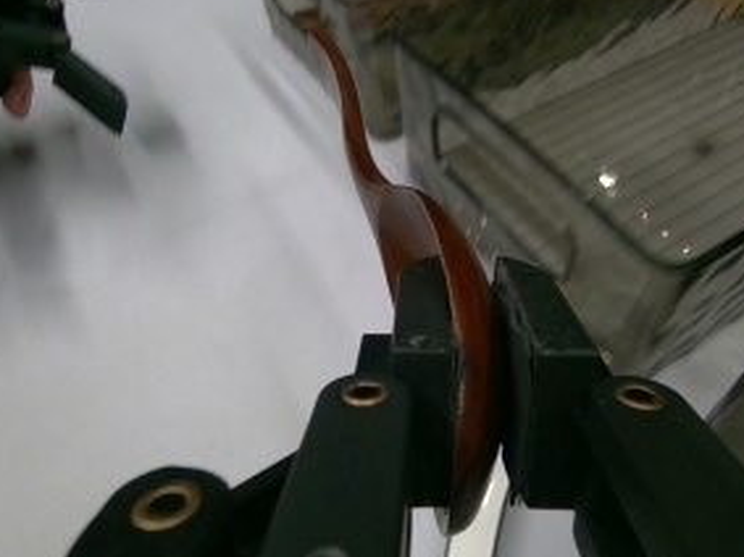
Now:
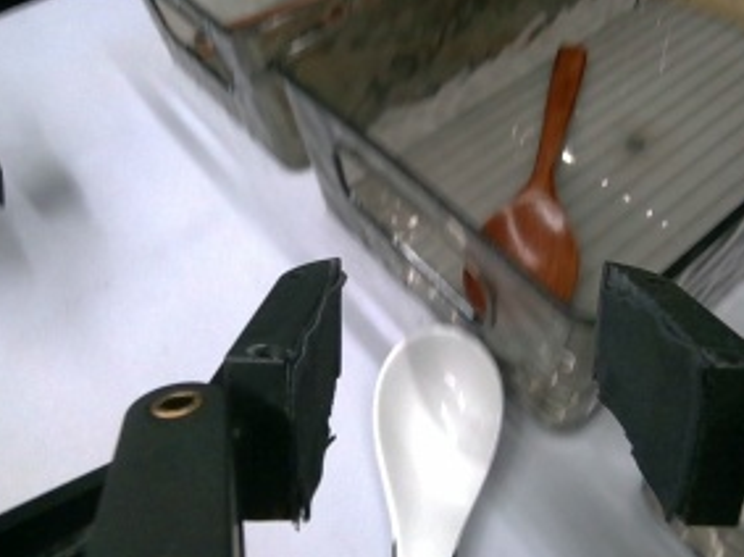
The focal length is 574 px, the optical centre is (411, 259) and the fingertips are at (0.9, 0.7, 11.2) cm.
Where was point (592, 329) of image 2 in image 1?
[673, 275]
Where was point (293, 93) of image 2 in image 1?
[402, 61]
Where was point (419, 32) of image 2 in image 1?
[514, 24]
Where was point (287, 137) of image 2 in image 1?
[379, 108]
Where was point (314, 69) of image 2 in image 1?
[421, 43]
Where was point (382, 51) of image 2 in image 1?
[480, 36]
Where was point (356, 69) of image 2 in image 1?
[455, 49]
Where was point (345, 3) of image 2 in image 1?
out of view
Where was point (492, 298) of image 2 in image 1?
[572, 252]
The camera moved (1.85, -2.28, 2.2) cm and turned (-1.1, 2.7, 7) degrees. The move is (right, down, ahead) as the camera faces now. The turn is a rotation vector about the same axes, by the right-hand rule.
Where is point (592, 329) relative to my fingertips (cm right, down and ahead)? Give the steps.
In image 1: (673, 275)
Lens distortion: small
Without the rotation = (673, 275) rotated by (1.1, -2.7, -7) degrees = (640, 234)
Parallax in y = 234 − 329 = -95 px
Pixels from centre = 234 − 259 = -25 px
Depth = (focal length × move down − pixels from centre × move ahead) / parallax = (574 × (-2.28) − (-25) × 2.2) / (-95) = (-1308.72 − (-55)) / (-95) = -1253.72 / (-95) = 13.2 cm
Right of the camera = (x − centre x) × depth / focal length = (592 − 411) × 13.2 / 574 = 4.2 cm
Down from the camera = (y − centre y) × depth / focal length = (329 − 259) × 13.2 / 574 = 1.6 cm
From the fingertips = (right, down, depth) − fingertips = (4.2, 1.6, 13.2) − (0.9, 0.7, 11.2) = (3.3, 0.9, 2.0) cm
Would closing now pinch that exact spot? no
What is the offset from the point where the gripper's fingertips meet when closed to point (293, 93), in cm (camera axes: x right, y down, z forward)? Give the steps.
In image 1: (402, 61)
Lens distortion: small
Without the rotation = (402, 61) rotated by (1.1, -2.7, -7) degrees = (350, 52)
Parallax in x = 350 − 293 = 57 px
Pixels from centre = 350 − 411 = -61 px
Depth = (focal length × move right − pixels from centre × move ahead) / parallax = (574 × 1.85 − (-61) × 2.2) / 57 = (1061.9 − (-134.2)) / 57 = 1196.1 / 57 = 21.0 cm
Right of the camera = (x − centre x) × depth / focal length = (293 − 411) × 21.0 / 574 = -4.3 cm
Down from the camera = (y − centre y) × depth / focal length = (93 − 259) × 21.0 / 574 = -6.1 cm
From the fingertips = (right, down, depth) − fingertips = (-4.3, -6.1, 21.0) − (0.9, 0.7, 11.2) = (-5.2, -6.8, 9.8) cm
Would closing now pinch that exact spot? no
